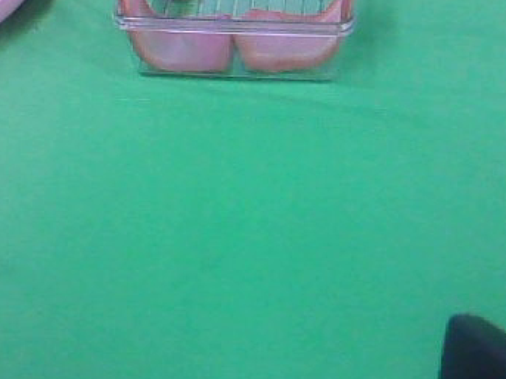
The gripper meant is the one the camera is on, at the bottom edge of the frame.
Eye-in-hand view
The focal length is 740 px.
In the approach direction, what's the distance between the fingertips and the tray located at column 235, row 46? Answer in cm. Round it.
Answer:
About 32 centimetres.
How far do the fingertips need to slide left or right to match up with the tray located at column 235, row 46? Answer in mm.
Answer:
Roughly 28 millimetres right for the tray located at column 235, row 46.
